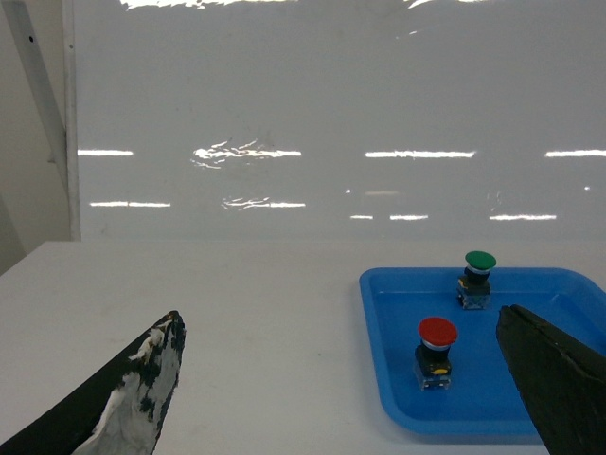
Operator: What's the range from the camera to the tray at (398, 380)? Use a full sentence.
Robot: The tray at (398, 380) appears at a camera distance of 410 mm.
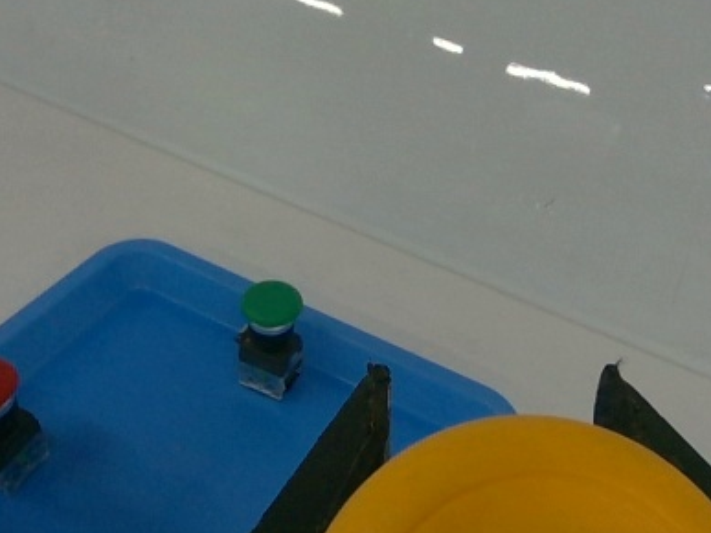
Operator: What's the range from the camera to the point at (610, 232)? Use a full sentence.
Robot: The point at (610, 232) appears at a camera distance of 573 mm.
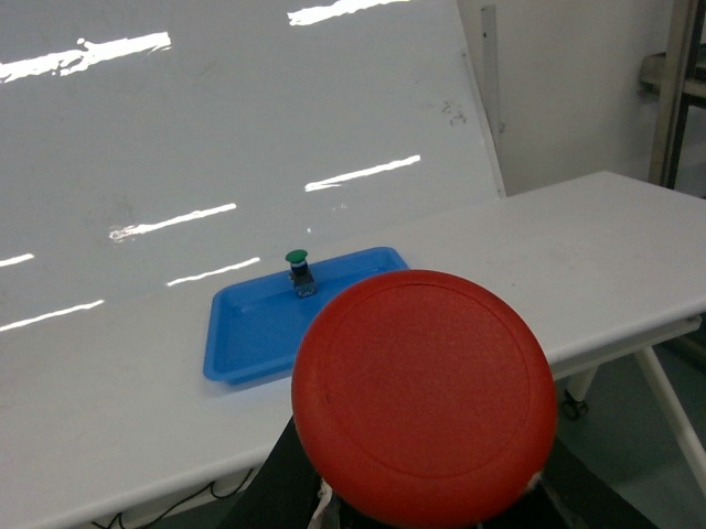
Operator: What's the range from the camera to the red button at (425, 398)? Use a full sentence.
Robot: The red button at (425, 398) appears at a camera distance of 63 mm.
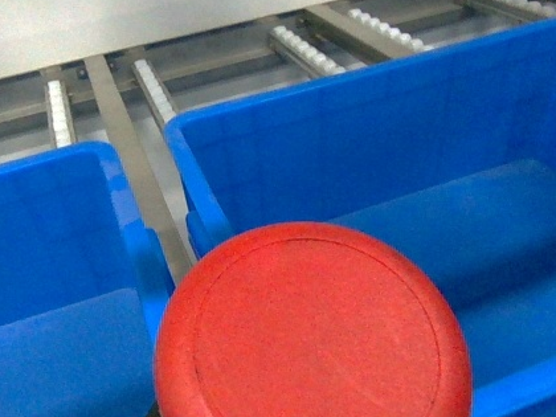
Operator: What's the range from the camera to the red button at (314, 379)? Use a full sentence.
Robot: The red button at (314, 379) appears at a camera distance of 61 mm.
